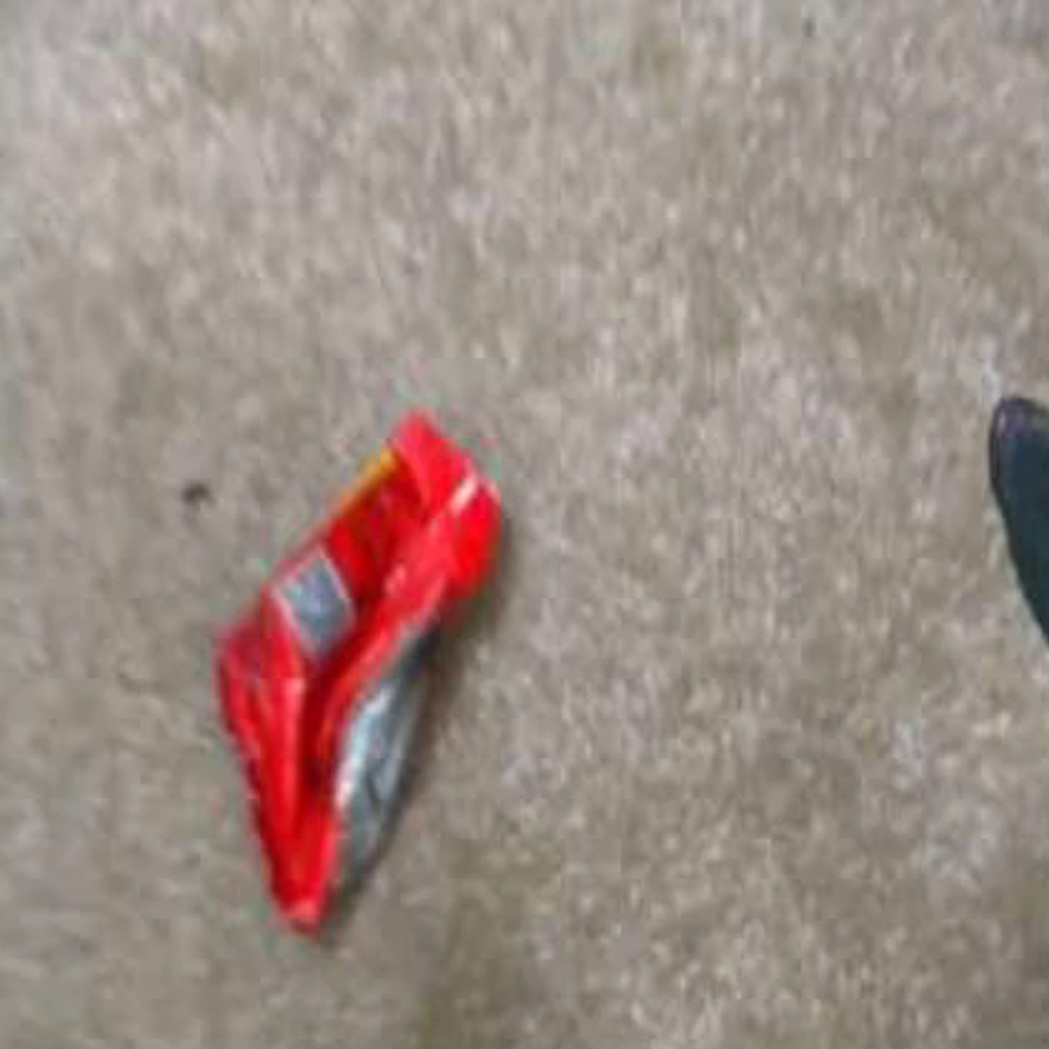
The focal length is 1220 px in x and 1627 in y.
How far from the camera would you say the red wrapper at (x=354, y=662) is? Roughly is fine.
The camera is 9 in from the red wrapper at (x=354, y=662).
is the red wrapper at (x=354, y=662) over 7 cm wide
No.
